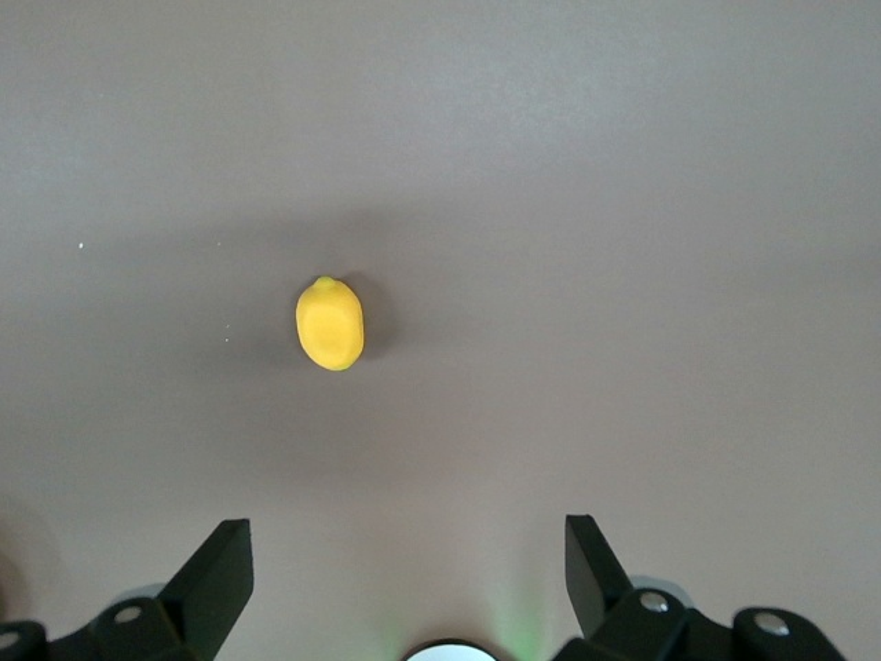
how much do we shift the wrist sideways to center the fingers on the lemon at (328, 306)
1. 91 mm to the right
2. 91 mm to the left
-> 2. 91 mm to the left
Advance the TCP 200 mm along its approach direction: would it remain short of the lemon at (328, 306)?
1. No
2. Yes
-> 2. Yes
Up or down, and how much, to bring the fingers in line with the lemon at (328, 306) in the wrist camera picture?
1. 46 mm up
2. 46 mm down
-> 1. 46 mm up
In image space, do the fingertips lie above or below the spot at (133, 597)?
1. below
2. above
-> 2. above
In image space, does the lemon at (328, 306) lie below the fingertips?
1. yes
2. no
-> 2. no
